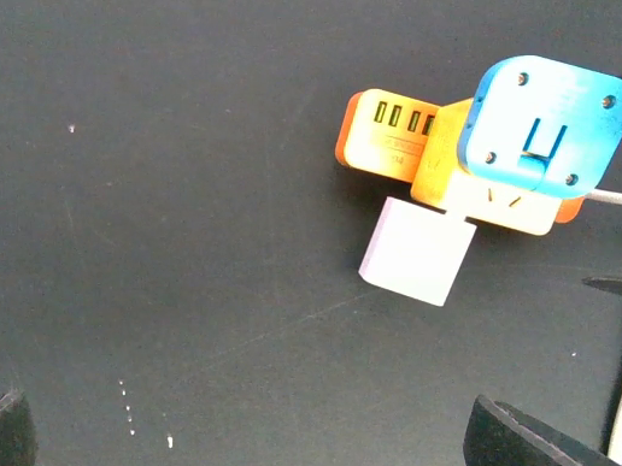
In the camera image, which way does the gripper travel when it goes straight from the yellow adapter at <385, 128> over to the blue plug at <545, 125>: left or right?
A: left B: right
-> B
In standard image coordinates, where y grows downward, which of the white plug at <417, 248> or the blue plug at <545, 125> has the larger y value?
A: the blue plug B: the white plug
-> B
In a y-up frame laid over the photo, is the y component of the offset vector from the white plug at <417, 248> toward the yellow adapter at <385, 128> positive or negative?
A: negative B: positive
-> B
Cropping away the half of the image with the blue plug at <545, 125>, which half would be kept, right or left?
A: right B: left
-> B
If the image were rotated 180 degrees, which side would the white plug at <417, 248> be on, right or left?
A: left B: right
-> A
